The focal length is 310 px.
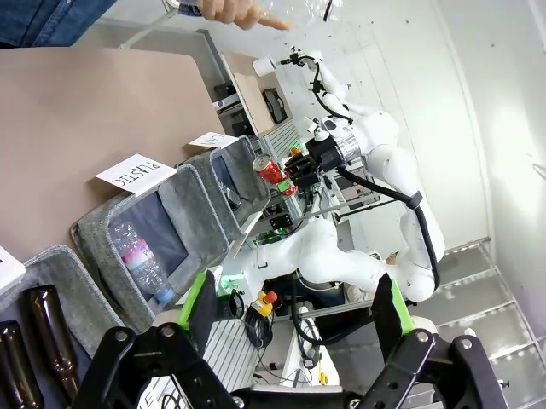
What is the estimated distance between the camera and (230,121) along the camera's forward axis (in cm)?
224.5

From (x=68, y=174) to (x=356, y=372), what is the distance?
2.936m

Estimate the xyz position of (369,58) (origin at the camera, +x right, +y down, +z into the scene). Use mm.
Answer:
(1113, -1736, 3155)

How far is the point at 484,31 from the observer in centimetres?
218.8

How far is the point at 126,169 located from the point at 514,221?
3.635m

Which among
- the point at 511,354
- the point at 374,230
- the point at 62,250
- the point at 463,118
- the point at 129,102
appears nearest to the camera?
the point at 62,250

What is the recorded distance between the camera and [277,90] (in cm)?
271.0

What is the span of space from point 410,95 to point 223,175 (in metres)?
3.106

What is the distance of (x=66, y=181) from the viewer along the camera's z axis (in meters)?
0.435

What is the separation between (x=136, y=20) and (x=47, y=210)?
2321 mm

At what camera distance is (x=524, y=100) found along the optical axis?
6.544ft

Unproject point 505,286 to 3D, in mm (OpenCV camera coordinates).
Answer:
(2726, 911, 2823)

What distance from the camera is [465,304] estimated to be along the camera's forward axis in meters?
2.871

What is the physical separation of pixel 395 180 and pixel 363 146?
0.122 m

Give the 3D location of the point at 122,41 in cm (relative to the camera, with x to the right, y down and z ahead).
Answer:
(-107.4, -119.8, 179.9)

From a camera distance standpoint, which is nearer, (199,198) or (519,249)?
(199,198)

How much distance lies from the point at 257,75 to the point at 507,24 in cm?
233.3

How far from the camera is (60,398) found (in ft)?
0.999

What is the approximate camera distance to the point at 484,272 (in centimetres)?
313.0

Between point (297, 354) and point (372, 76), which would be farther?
point (372, 76)

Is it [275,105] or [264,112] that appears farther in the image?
[275,105]

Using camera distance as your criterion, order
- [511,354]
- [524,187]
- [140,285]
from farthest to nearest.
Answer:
[524,187] > [511,354] > [140,285]

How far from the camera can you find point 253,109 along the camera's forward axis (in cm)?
195.1
